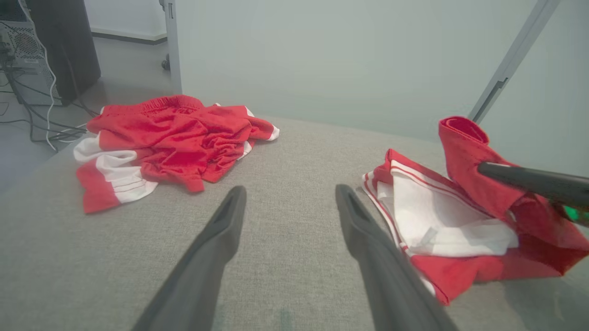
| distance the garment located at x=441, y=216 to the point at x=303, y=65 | 59.2cm |
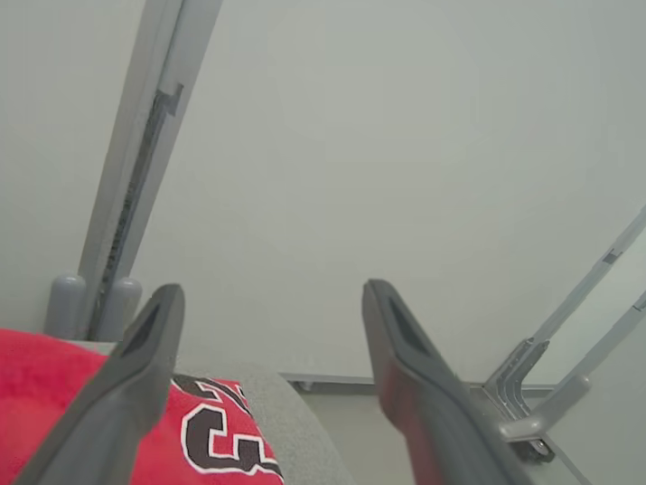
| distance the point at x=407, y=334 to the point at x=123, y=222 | 51.8cm |
